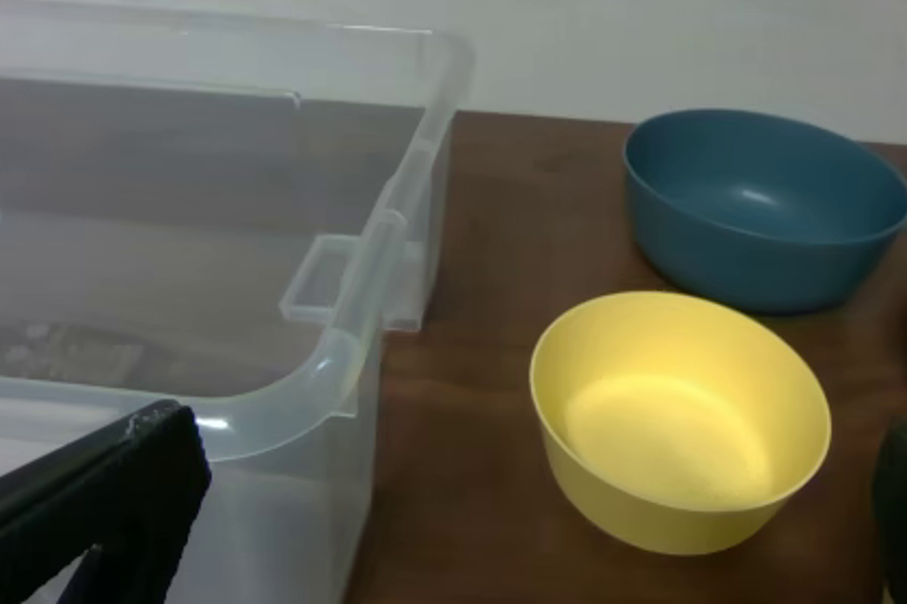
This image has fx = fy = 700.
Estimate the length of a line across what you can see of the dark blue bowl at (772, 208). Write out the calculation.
Real size ≈ 13.9 cm
Endpoints: (628, 184), (889, 242)
Size in pixels = √((889 - 628)² + (242 - 184)²) = 267 px
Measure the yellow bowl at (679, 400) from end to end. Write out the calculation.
Real size ≈ 11.5 cm
Endpoints: (568, 313), (770, 515)
Size in pixels = √((770 - 568)² + (515 - 313)²) = 286 px
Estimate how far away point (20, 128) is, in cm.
40.3
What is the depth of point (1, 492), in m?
0.07
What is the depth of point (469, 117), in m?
0.59
